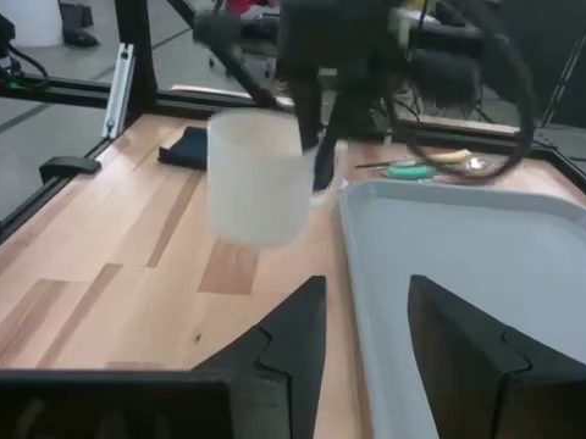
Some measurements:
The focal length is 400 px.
Is 360 mm more than the distance from the fingertips to the cup @ x=258, y=177? Return a boolean.

True

L/R offset to the tray @ x=512, y=281 from the tips in mm? No need to be exact.

About 178 mm right, I think.

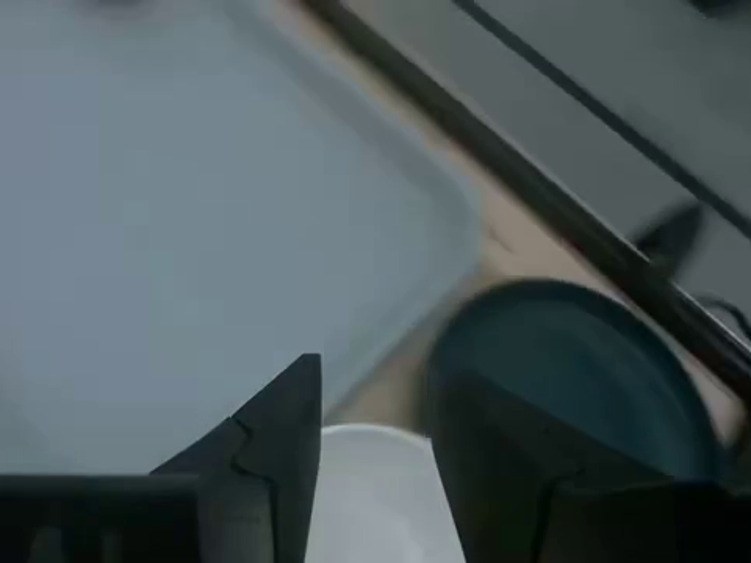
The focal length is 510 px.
Is 100 mm more than the distance from the fingertips to the bowl @ x=362, y=501? Return a boolean.

False

L/R offset to the plate @ x=574, y=376 from the tips in mm? No need to be exact.

About 149 mm right, I think.

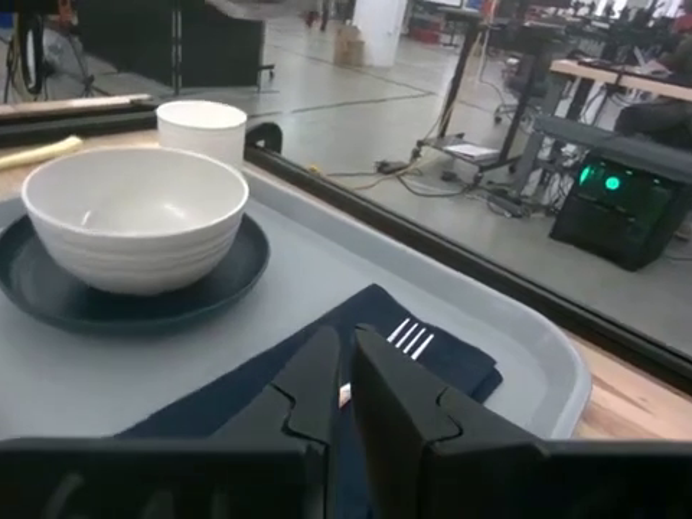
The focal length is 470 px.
Is 100 mm more than the distance from the fingertips to the white bowl @ x=131, y=214? Return a boolean.

False

L/R offset to the round dark teal plate @ x=38, y=281 from the tips in mm? No need to be exact.

About 189 mm left, I think.

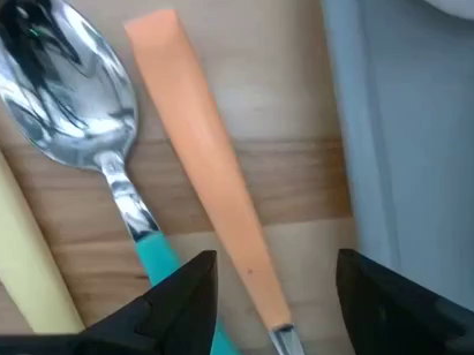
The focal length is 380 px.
Is 70 mm more than the distance from the fingertips to the orange-handled utensil? Return a boolean.

True

L/R offset to the shiny metal spoon from the tips in mm? No need to be exact.

About 70 mm left, I think.

